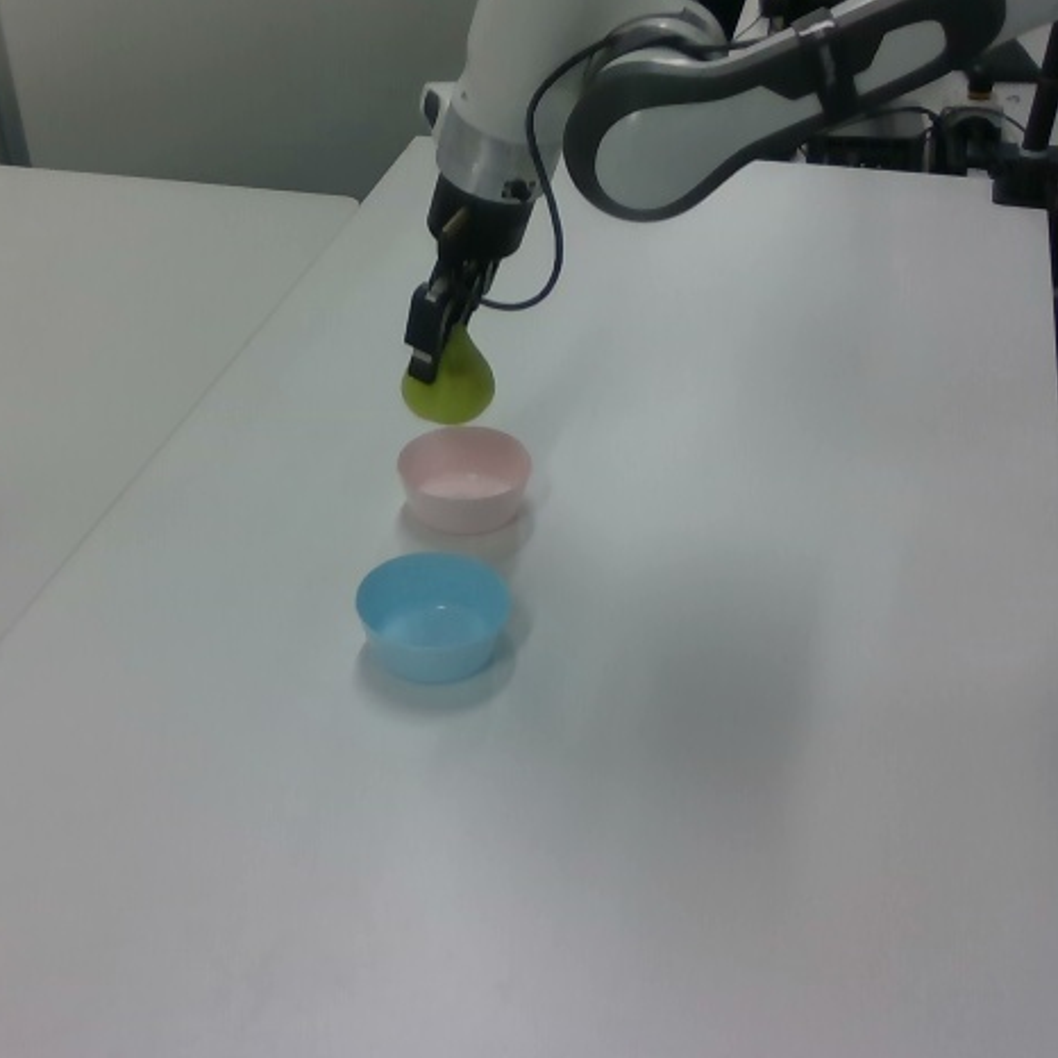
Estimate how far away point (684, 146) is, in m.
0.835
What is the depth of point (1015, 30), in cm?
80.8
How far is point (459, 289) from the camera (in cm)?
104.8
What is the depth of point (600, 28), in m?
0.904
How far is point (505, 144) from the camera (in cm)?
94.7
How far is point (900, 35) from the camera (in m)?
0.791
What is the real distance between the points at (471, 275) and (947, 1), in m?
0.379
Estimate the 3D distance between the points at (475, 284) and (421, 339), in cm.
5.8
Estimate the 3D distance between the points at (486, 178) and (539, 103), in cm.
6.4
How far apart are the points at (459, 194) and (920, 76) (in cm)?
31.7
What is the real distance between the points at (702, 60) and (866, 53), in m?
0.104
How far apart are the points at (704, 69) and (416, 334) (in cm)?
31.0
